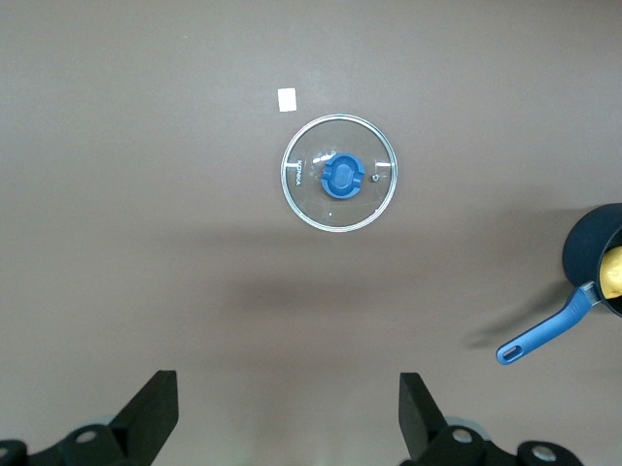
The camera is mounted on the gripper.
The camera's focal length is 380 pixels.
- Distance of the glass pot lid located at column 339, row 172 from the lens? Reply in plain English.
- From the viewpoint of this photo, the glass pot lid located at column 339, row 172 is 51.4 cm away.
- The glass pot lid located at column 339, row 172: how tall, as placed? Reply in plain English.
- In this pose, the height of the glass pot lid located at column 339, row 172 is 5.1 cm.
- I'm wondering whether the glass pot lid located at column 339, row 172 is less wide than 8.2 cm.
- no
